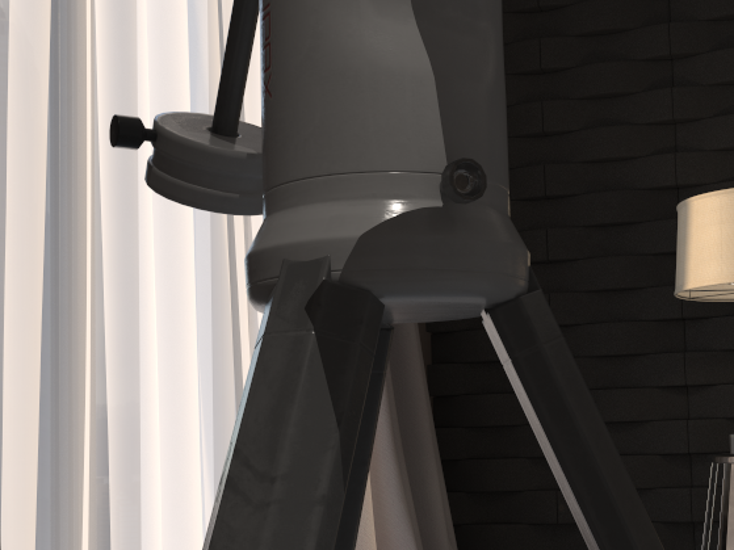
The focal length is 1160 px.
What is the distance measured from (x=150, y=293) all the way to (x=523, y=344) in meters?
1.42

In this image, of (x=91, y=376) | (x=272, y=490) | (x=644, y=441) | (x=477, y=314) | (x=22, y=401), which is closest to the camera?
(x=272, y=490)

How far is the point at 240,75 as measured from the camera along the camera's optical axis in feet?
1.85

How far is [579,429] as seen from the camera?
1.28 feet

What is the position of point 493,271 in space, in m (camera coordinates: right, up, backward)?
(0.04, 0.00, -0.38)

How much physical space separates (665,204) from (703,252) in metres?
0.75

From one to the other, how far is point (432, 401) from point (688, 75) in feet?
4.21

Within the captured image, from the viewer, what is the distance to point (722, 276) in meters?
2.64

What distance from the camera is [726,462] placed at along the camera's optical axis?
2653mm

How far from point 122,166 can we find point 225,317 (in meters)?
0.43

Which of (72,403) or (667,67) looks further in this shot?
(667,67)

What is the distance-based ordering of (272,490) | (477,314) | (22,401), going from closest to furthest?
(272,490) → (477,314) → (22,401)

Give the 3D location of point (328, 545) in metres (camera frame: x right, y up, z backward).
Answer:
(-0.01, -0.08, -0.34)

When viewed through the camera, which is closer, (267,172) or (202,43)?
(267,172)

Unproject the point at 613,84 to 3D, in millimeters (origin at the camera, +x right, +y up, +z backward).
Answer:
(750, 579, -3478)

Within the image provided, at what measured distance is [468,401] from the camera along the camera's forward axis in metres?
3.54

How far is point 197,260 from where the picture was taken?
6.90 ft

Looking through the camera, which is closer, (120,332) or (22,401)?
(22,401)

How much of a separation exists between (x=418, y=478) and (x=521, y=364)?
2925 millimetres

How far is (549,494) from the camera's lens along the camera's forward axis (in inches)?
134

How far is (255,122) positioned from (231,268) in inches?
13.9

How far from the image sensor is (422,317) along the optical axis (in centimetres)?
44

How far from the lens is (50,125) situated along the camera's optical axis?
1.64 meters
